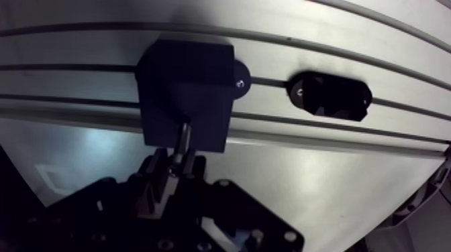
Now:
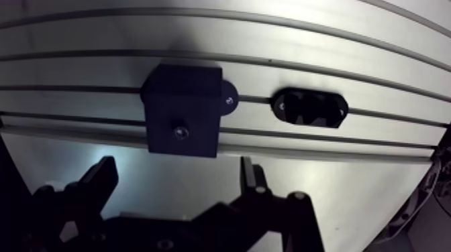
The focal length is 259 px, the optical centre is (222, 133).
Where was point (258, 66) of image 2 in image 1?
[276, 44]
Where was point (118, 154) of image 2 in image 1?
[110, 138]
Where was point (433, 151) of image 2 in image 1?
[447, 146]
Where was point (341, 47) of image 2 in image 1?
[372, 30]
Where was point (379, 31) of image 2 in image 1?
[414, 16]
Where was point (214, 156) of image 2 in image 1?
[222, 151]
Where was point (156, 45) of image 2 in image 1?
[153, 17]
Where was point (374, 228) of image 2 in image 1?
[379, 218]
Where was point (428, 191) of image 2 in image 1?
[437, 185]
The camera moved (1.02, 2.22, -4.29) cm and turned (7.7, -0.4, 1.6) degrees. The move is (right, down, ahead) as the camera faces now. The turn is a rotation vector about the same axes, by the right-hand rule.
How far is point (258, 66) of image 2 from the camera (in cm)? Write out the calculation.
Same point in image 1: (276, 44)
Lens distortion: too large to triangulate
Depth ≈ 28.4 cm
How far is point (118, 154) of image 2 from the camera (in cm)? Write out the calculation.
Same point in image 1: (110, 138)
Lens distortion: too large to triangulate
Depth ≈ 35.2 cm
